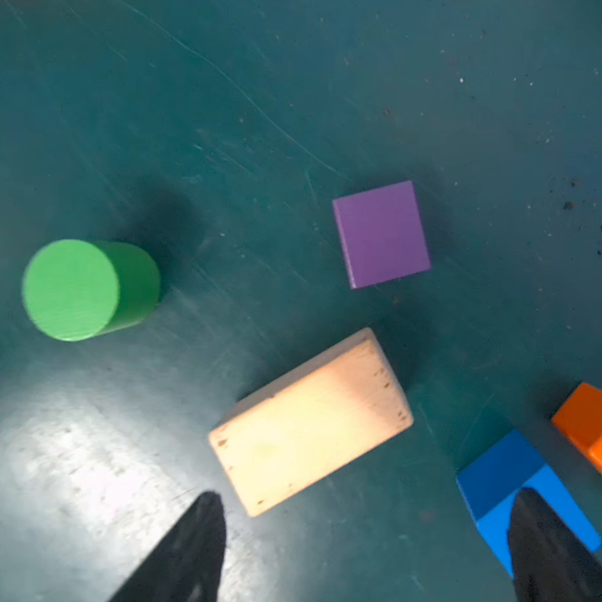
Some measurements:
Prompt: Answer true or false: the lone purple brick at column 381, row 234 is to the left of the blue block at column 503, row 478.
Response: true

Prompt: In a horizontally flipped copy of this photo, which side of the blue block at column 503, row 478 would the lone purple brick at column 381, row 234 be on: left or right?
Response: right

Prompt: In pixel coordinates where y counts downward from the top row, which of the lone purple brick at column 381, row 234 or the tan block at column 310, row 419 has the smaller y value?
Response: the lone purple brick

